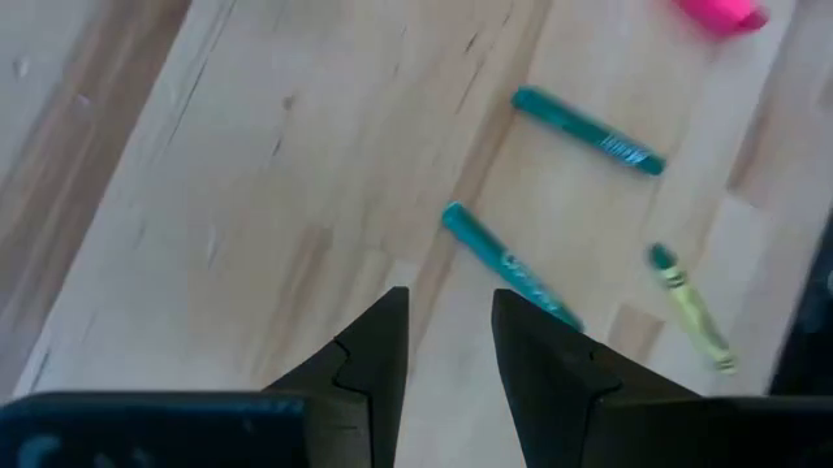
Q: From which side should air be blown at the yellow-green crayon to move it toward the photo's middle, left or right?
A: right
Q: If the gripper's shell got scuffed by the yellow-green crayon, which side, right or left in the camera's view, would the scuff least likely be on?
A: left
